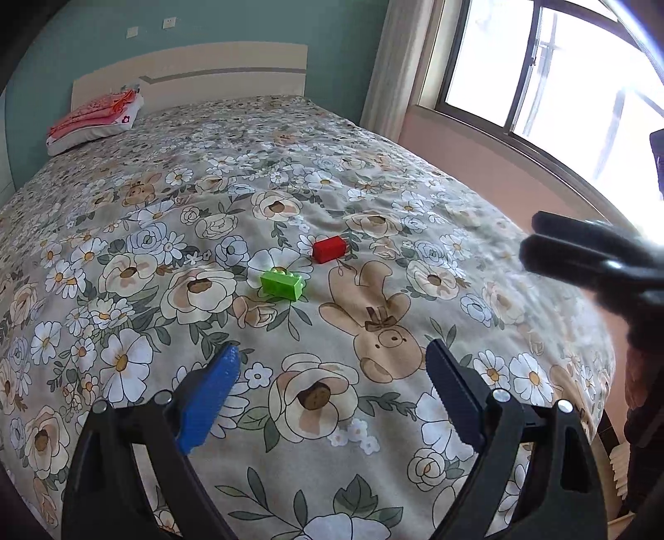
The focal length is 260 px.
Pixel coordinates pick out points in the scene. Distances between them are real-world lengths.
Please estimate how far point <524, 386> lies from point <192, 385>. 308 mm
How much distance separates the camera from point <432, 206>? 492 mm
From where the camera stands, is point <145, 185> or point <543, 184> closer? Point <145, 185>
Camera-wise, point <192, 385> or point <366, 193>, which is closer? Point <192, 385>
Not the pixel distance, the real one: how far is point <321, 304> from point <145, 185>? 475 mm
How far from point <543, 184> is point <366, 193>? 1064 mm
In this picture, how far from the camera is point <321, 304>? 271 mm
